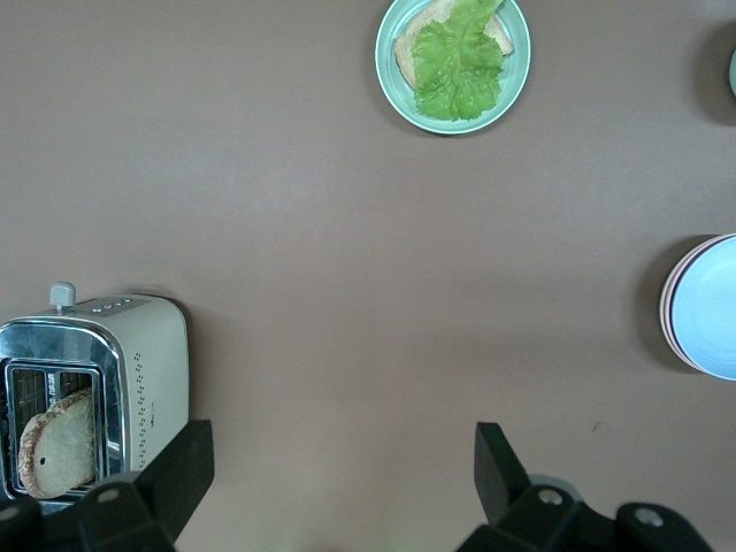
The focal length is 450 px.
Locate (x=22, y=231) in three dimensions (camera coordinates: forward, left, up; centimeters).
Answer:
(63.7, 50.3, 7.1)

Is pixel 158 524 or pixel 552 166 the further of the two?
pixel 552 166

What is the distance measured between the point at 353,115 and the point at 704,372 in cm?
58.8

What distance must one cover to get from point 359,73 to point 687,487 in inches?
30.09

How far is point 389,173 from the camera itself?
0.614 m

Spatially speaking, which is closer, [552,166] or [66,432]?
[66,432]

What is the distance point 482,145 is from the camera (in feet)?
1.991

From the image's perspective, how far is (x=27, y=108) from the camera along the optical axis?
615 mm

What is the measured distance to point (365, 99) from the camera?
603 millimetres

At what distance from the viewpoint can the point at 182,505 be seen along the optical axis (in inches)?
5.04

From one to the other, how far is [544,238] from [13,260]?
2.504ft

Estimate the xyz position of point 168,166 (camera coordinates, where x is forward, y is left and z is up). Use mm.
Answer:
(621, 285, 161)

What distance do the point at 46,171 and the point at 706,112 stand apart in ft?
2.999

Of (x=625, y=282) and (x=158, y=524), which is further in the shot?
(x=625, y=282)

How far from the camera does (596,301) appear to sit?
62.9 centimetres

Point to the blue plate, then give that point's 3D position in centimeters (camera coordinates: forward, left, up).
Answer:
[710,308], at (59.7, -45.8, -3.8)

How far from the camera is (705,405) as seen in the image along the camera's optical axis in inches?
25.31

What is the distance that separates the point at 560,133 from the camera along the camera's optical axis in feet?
1.976
